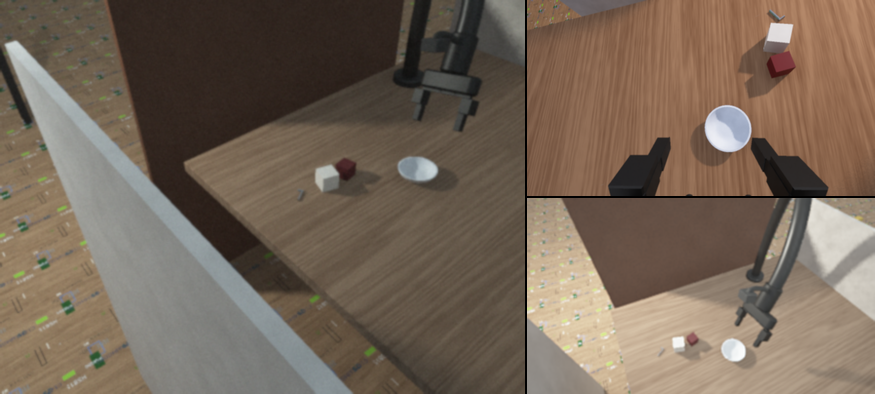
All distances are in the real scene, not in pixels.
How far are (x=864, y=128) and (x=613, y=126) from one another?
1.648 feet

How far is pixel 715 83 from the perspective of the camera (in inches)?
11.91

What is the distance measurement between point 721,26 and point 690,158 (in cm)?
30.6

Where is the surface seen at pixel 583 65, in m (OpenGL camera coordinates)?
(-0.352, 0.098, -0.410)

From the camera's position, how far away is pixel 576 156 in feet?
1.146

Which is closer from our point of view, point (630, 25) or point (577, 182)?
point (577, 182)

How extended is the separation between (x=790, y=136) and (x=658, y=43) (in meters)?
0.367

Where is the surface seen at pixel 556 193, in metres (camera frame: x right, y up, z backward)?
(-0.358, -0.236, -0.340)

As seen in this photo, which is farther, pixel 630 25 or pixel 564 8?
pixel 564 8

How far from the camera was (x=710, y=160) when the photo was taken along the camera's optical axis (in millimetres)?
273

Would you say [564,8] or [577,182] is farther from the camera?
[564,8]

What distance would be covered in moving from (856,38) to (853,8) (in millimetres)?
67

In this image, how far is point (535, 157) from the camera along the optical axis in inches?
14.98

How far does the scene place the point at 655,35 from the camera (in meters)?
0.369

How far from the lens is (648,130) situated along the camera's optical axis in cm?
31.7

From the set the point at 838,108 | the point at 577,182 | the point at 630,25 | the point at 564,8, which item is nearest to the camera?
the point at 838,108

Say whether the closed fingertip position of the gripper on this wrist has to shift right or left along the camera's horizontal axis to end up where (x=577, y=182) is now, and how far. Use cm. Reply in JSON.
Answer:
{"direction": "left", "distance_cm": 31.2}

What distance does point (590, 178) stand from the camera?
327 mm

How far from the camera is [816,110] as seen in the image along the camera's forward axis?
0.248 meters

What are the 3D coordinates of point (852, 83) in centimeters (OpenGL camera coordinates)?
(27.1, 2.7, -24.4)

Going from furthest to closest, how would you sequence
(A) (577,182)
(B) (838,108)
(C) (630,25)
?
(C) (630,25)
(A) (577,182)
(B) (838,108)

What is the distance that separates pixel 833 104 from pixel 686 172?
0.303m

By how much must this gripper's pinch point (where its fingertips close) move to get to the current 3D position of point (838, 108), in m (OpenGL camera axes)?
(0.232, 0.030, -0.091)

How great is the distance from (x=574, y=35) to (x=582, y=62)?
0.118m

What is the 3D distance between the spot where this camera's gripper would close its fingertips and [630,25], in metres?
0.419

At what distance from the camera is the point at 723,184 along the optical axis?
0.259 m
